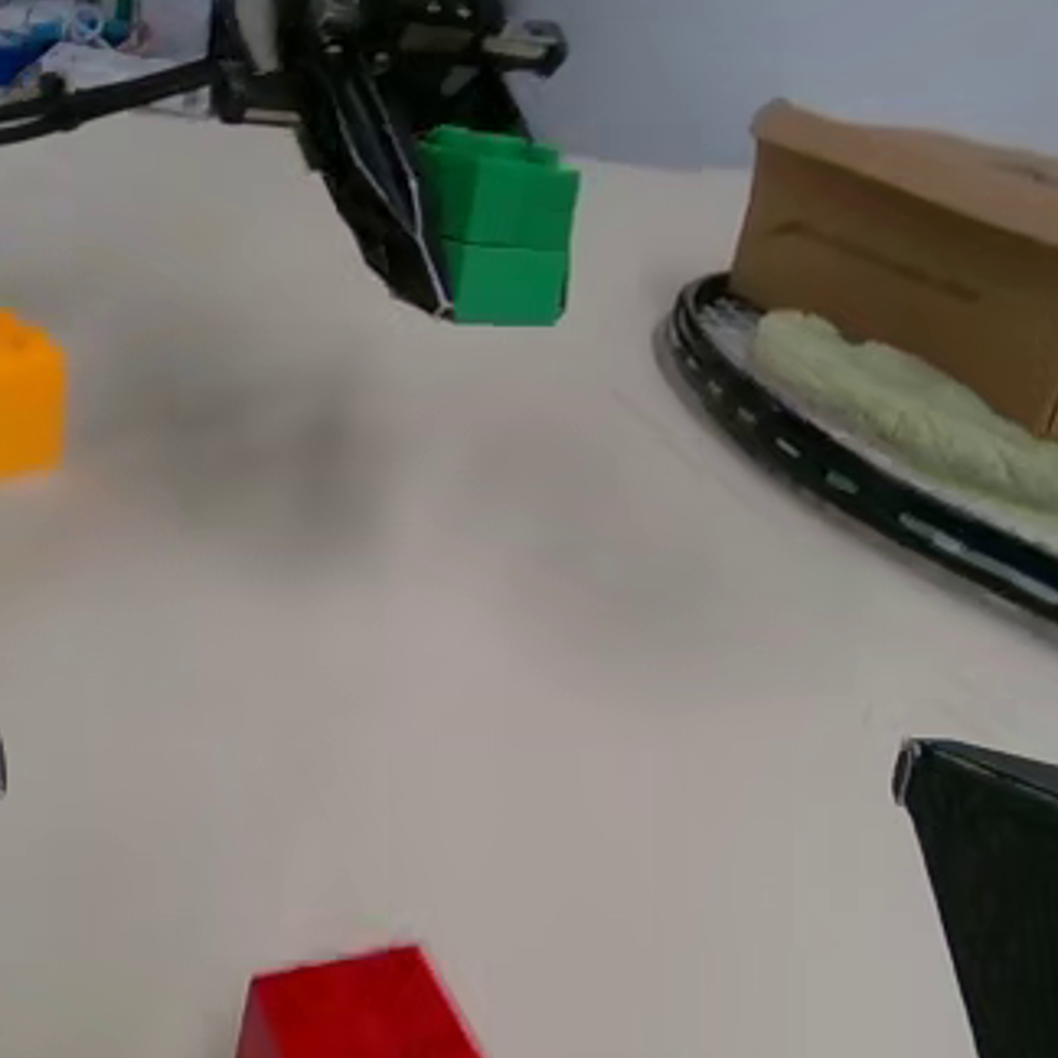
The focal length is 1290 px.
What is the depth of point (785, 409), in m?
0.49
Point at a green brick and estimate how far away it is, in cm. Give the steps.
Position in the image: (501, 191)
Edge pixels: (430, 181), (576, 202)
Apparent size = √((576 - 430)² + (202 - 181)²) = 148 px
True size ≈ 3.6 cm
Depth = focal length × true size / apparent size = 1290 × 3.6 / 148 = 31.4 cm
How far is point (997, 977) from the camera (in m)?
0.09
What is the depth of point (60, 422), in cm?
37.8
